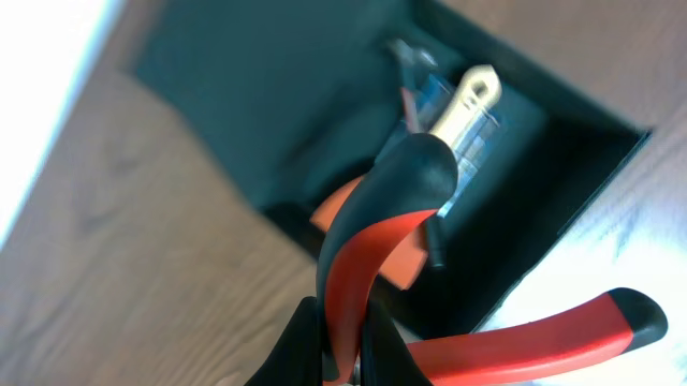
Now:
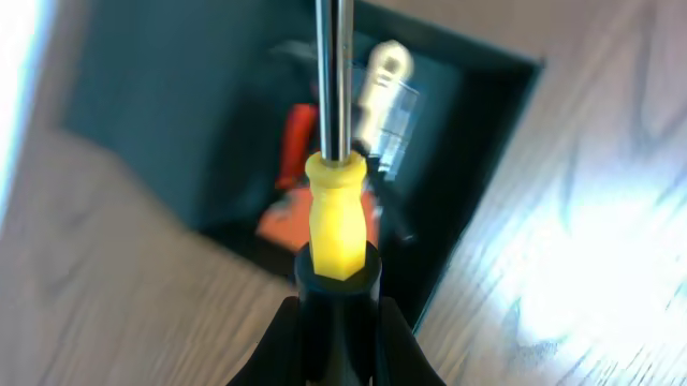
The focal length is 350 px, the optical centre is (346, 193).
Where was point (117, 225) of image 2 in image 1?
[164, 181]
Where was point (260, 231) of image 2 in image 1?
[313, 219]
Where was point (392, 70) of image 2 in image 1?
[479, 94]
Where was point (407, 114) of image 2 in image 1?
[482, 141]
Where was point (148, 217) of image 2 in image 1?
[197, 180]
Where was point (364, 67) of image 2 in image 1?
[452, 84]
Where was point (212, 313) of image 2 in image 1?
[240, 286]
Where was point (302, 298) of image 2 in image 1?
on the gripper
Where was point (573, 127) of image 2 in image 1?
[641, 191]
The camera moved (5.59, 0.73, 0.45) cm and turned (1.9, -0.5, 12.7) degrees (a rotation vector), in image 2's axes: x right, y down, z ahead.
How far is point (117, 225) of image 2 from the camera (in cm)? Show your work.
Match in image 1: (164, 181)
Lens distortion: small
Corrected for the turn = (164, 181) rotated by (-1.9, 0.5, -12.7) degrees = (171, 232)
Shift in x = 171 - 117 = 54 px
Pixels from centre = 171 - 346 = -175 px
Depth = (focal length × move right - pixels from centre × move ahead) / shift = (350 × 5.59 - (-175) × 0.45) / 54 = (1956.5 - (-78.75)) / 54 = 2035.25 / 54 = 37.7 cm
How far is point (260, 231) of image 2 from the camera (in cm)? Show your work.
Match in image 1: (313, 219)
Lens distortion: small
Corrected for the turn = (313, 219) rotated by (-1.9, 0.5, -12.7) degrees = (324, 237)
Shift in x = 324 - 260 = 64 px
Pixels from centre = 324 - 346 = -22 px
Depth = (focal length × move right - pixels from centre × move ahead) / shift = (350 × 5.59 - (-22) × 0.45) / 64 = (1956.5 - (-9.9)) / 64 = 1966.4 / 64 = 30.7 cm
